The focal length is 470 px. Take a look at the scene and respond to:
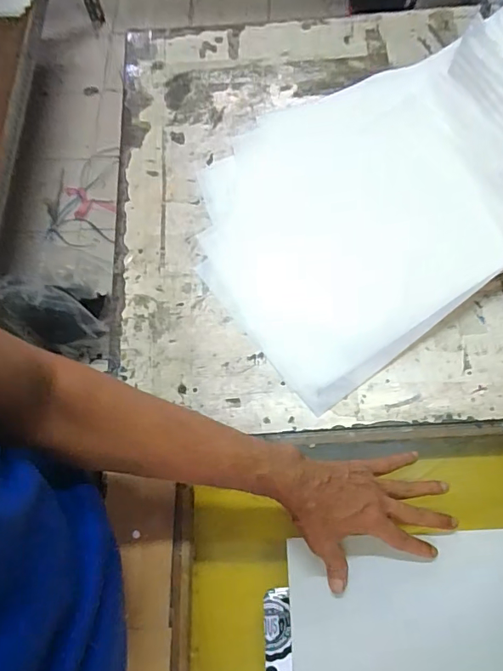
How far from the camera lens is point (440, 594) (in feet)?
1.370

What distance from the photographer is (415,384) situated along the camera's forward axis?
53.3 centimetres

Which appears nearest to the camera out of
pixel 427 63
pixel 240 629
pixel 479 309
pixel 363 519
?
pixel 363 519

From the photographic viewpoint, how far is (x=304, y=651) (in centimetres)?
41.3

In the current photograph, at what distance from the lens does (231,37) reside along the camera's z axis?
78.5 centimetres

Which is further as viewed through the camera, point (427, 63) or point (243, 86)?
point (243, 86)

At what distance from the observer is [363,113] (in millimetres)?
659

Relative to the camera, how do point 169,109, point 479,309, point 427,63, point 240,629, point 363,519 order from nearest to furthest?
point 363,519
point 240,629
point 479,309
point 427,63
point 169,109

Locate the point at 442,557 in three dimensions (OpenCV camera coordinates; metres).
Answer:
(0.195, 0.226, 0.436)

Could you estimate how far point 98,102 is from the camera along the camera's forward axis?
1.905 metres

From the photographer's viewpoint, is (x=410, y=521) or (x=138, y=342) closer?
(x=410, y=521)

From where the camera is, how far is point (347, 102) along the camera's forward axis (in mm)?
688

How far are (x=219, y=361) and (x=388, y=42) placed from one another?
1.821ft

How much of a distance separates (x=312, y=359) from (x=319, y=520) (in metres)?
0.200

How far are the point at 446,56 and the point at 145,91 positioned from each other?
40.0 cm

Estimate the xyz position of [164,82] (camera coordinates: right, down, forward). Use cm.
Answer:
(-11.9, -34.6, 77.1)

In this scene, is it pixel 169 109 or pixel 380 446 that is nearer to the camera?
pixel 380 446

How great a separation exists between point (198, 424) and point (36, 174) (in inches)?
64.58

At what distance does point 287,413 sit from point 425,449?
166 mm

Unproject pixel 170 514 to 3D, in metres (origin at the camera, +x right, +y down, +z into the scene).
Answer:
(-0.086, 0.194, 0.487)

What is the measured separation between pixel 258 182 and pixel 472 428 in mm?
411

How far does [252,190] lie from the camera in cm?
66.7

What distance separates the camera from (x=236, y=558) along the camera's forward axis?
19.90 inches
